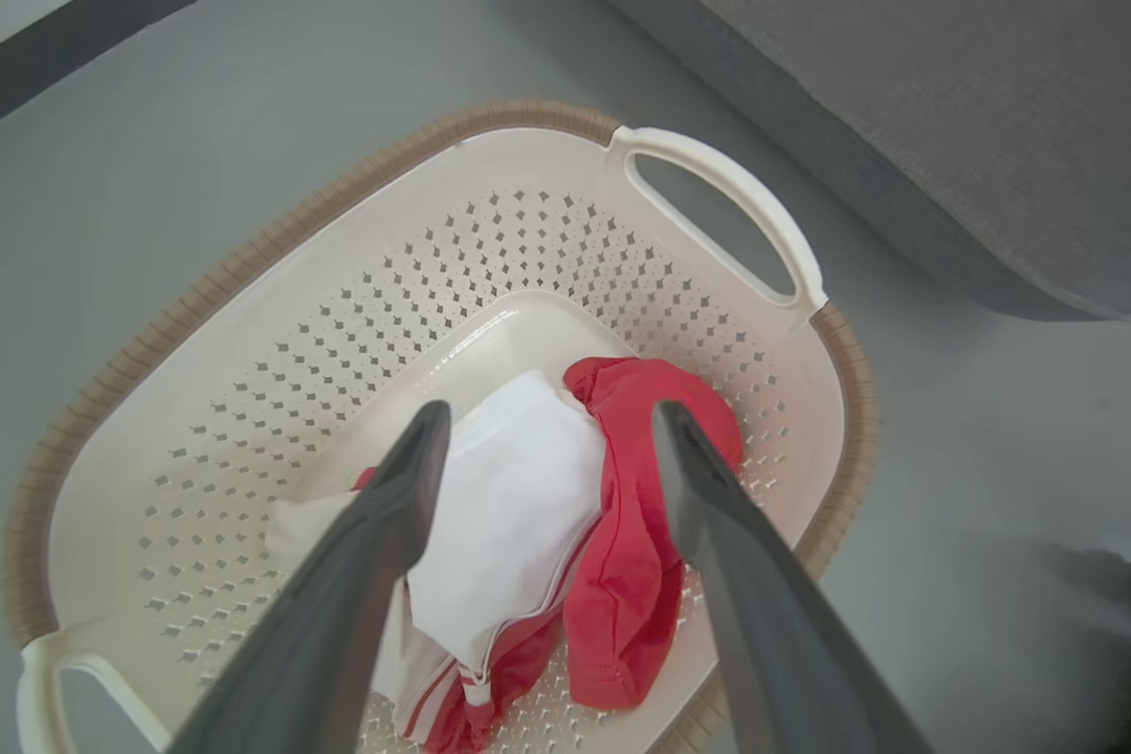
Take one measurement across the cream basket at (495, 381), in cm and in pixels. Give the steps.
Real size ≈ 30.7 cm
Opposite edges: (12, 509), (825, 294)
Apparent size = √((825 - 12)² + (509 - 294)²) = 841 px
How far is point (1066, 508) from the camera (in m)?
0.36
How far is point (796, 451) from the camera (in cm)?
21.7
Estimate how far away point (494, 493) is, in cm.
23.5
